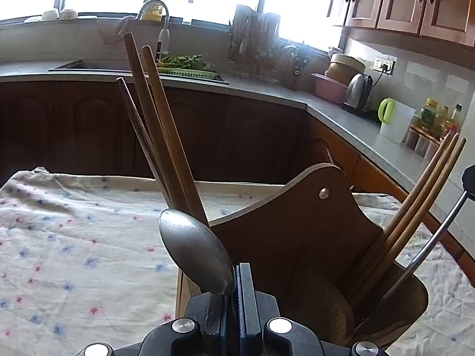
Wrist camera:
Query: Would a ruler show the spoon as wider than 30 mm?
Result: No
Query: Tell me how long the spoon is, end to end. [mm] Reply in plain English.
Result: In the real world, the longest dimension of the spoon is about 39 mm.
Query: need distance the white flowered cloth located at (65,266) to the spoon located at (192,245)
[mm] Reply in plain English.
Result: The 3D distance between the white flowered cloth located at (65,266) and the spoon located at (192,245) comes to 241 mm.
